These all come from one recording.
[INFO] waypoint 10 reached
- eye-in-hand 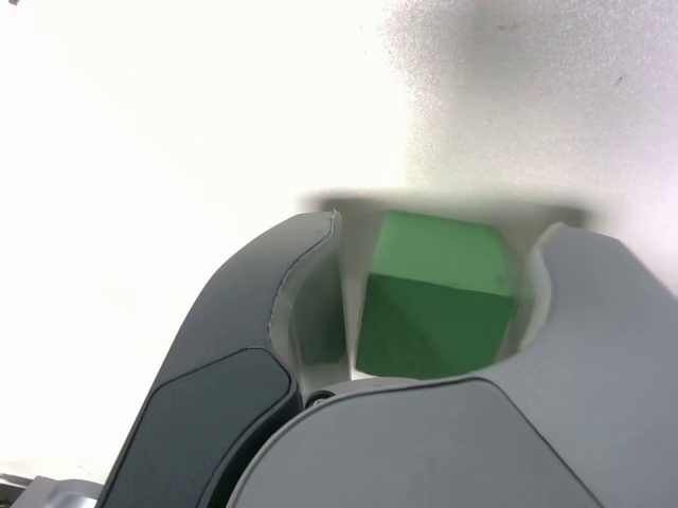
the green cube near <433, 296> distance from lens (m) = 0.111
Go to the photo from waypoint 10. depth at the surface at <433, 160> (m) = 0.132
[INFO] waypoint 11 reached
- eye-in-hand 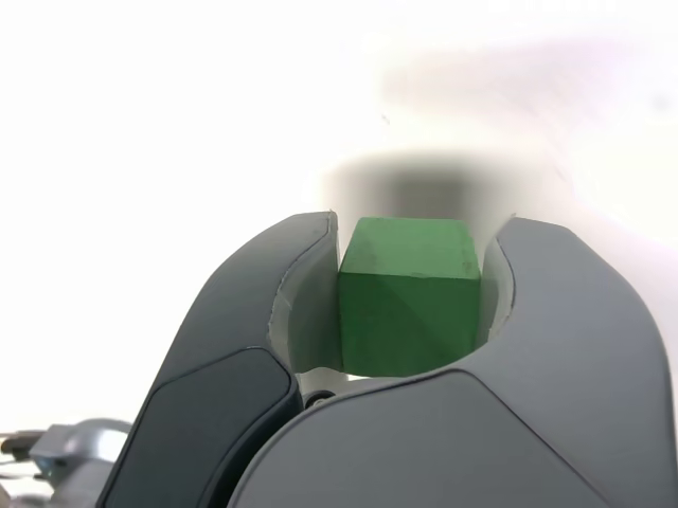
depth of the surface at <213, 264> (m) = 0.268
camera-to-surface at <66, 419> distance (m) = 0.367
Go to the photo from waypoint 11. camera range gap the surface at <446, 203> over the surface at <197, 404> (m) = 0.164
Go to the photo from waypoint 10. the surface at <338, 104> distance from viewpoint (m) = 0.129
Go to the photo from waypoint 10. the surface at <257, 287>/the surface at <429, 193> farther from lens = surface at <429, 193>
